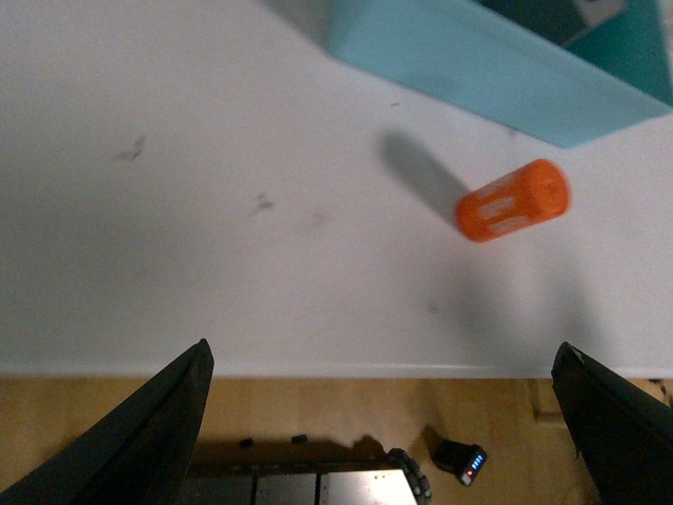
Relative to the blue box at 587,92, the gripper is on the left.
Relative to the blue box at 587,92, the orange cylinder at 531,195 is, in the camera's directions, 7.2 centimetres left, 9.4 centimetres down and 5.3 centimetres back.
